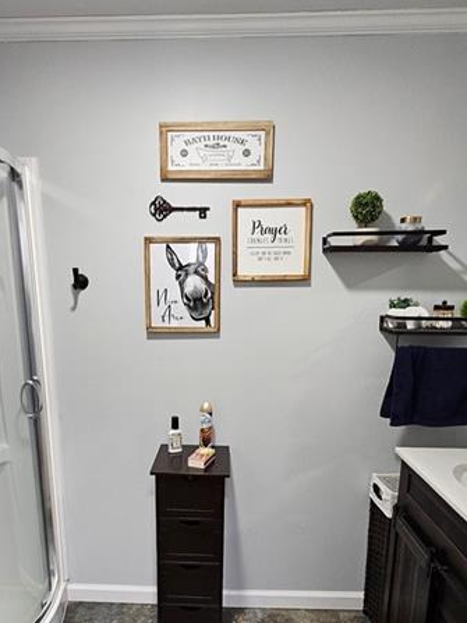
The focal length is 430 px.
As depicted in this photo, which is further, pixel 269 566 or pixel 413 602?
pixel 269 566

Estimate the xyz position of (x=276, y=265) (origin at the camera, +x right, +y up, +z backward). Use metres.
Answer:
(0.17, 0.17, -1.89)

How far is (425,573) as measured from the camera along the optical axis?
1.32 meters

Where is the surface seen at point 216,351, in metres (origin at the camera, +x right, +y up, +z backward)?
(-0.08, -0.20, -1.90)

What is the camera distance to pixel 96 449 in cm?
189

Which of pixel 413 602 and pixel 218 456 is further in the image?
pixel 218 456

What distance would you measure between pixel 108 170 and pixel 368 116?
107 centimetres

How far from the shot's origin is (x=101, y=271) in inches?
74.1

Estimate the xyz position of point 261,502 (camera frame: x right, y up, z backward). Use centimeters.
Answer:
(13, -92, -191)

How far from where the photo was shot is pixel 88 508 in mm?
1897

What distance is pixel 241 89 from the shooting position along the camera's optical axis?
74.9 inches

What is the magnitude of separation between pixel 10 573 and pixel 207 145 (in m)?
2.08

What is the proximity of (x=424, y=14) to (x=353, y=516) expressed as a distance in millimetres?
2046

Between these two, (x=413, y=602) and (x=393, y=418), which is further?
(x=393, y=418)

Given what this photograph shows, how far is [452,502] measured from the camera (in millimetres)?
1244

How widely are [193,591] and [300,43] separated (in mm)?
2237

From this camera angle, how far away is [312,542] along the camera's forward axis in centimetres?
193

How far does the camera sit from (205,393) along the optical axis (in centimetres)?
191

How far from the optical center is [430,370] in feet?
5.88

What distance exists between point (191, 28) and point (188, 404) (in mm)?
1494

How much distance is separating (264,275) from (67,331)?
0.90 meters
